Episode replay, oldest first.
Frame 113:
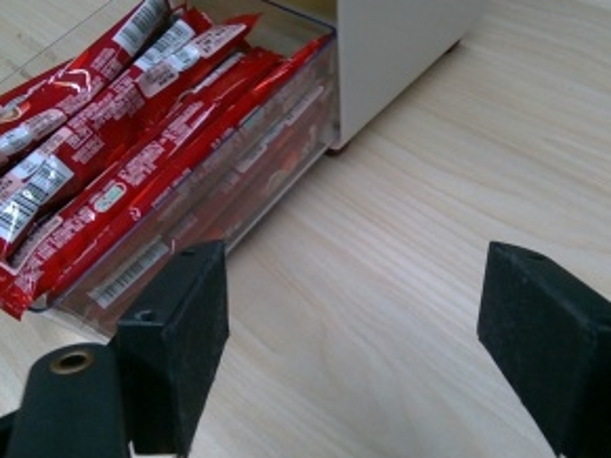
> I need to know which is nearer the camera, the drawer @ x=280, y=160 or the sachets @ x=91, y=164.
the sachets
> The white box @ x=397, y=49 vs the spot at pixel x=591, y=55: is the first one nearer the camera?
yes
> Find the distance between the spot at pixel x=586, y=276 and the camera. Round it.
21 centimetres
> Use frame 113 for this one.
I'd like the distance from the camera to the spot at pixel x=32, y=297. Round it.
15 centimetres
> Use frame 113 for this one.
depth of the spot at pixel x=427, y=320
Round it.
20 centimetres
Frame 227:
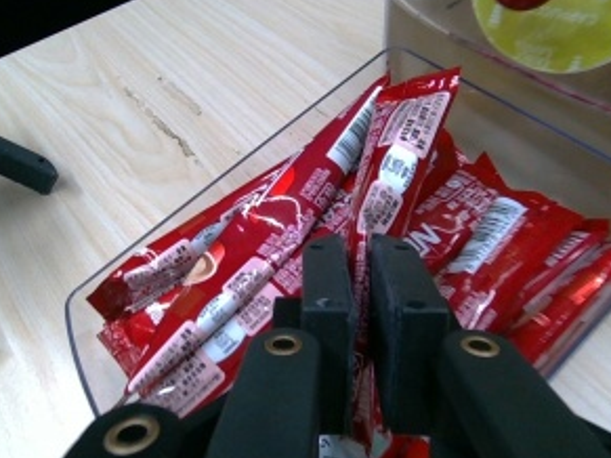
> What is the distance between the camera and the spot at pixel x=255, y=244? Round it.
15 centimetres
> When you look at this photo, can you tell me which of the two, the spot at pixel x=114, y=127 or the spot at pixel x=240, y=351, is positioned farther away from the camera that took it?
the spot at pixel x=114, y=127
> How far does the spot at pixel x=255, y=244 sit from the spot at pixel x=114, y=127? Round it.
20 centimetres
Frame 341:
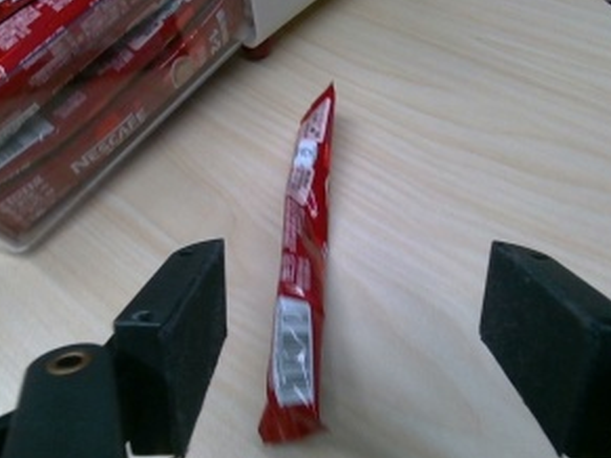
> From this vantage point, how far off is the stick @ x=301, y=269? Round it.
16 centimetres
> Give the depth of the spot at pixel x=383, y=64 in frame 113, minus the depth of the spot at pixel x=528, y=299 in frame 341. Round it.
15 centimetres
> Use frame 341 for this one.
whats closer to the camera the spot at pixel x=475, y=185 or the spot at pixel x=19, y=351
the spot at pixel x=19, y=351
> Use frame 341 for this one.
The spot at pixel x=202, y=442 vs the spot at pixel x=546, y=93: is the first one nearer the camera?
yes
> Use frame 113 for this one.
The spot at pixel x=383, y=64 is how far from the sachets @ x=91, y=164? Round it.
15 centimetres
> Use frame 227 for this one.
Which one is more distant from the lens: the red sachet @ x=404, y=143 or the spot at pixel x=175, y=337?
the spot at pixel x=175, y=337
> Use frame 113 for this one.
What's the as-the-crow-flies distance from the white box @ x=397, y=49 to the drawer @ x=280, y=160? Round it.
9 centimetres
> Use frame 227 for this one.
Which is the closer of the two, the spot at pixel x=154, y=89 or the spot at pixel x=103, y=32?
the spot at pixel x=154, y=89
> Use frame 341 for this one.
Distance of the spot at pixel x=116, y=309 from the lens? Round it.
17 centimetres
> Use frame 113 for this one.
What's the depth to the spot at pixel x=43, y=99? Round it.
21 centimetres
